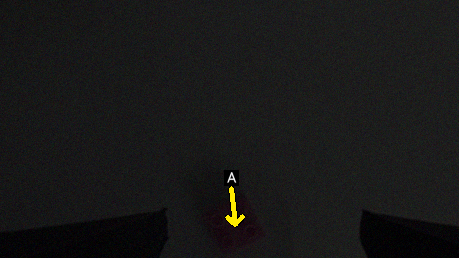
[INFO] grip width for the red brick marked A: 3.3 centimeters
